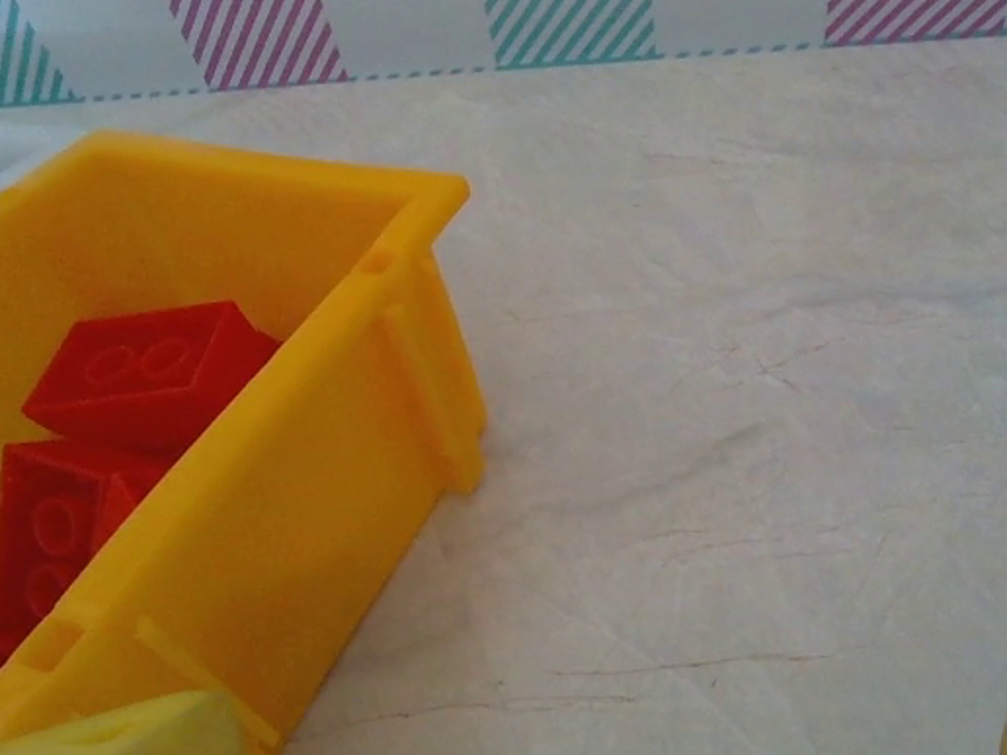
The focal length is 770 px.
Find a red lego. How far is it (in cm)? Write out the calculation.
Pixel: (137, 379)
Opposite edges: (83, 438), (206, 304)
Size in the image = √((206 − 83)² + (438 − 304)²) = 182 px
Real size ≈ 4.4 cm
Depth = focal length × real size ÷ size in the image = 770 × 4.4 ÷ 182 = 18.6 cm
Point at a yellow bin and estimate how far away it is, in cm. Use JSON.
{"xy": [237, 582], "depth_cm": 13.8}
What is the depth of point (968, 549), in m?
0.187
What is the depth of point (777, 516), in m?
0.200
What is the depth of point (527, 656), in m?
0.181
